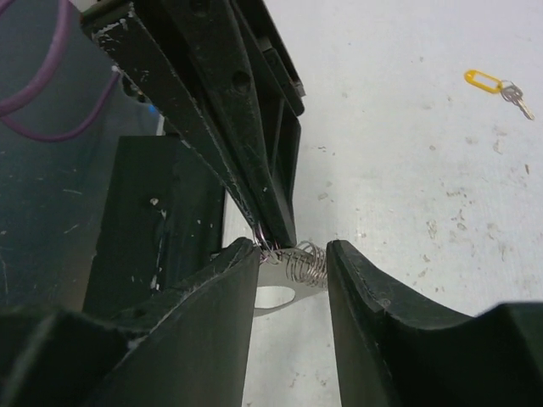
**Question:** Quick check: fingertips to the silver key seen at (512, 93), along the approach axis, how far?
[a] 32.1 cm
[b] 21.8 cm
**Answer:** a

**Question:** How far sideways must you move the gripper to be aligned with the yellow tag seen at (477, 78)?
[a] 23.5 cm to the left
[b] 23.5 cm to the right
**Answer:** b

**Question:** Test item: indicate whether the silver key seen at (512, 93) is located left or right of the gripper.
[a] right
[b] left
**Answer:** a

